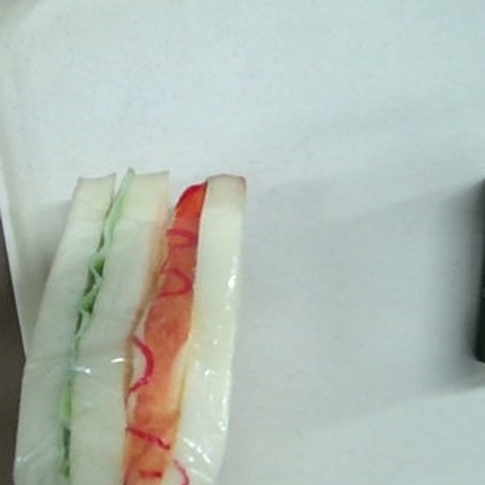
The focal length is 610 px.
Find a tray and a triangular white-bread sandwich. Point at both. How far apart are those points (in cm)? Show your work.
Tray: pixel (366, 70), depth ~ 22.2 cm
Triangular white-bread sandwich: pixel (131, 348), depth ~ 12.1 cm
Offset across the image ~ 11.8 cm
Depth offset = 22.2 - 12.1 = 10.1 cm
Distance = sqrt(offset across the image**2 + depth offset**2) = sqrt(11.8**2 + 10.1**2) = 15.5 cm
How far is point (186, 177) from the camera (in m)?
0.22
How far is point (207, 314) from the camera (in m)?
0.13
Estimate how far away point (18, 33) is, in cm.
20.7
